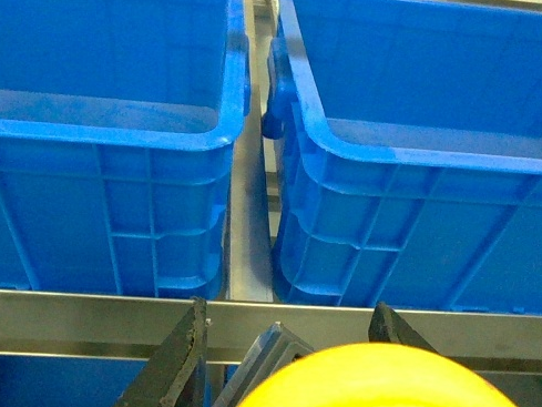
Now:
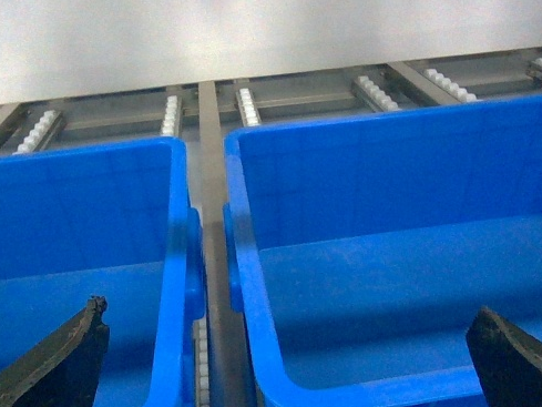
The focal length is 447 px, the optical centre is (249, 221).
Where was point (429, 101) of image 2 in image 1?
hidden
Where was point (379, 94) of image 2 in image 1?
hidden
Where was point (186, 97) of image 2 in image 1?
out of view
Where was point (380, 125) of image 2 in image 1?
[422, 11]
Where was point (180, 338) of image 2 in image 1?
[241, 101]
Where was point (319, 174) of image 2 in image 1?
[354, 48]
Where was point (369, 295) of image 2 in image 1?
hidden
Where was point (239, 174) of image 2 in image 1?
[292, 14]
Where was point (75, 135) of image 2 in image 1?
out of view
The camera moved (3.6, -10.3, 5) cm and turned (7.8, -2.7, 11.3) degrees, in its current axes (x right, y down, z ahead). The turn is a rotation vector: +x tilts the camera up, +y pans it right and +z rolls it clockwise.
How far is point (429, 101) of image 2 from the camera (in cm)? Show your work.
Match in image 1: hidden, so can't triangulate
Depth by eye ≈ 89.8 cm
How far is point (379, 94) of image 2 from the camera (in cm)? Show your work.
Match in image 1: hidden, so can't triangulate
Depth by eye ≈ 96.5 cm
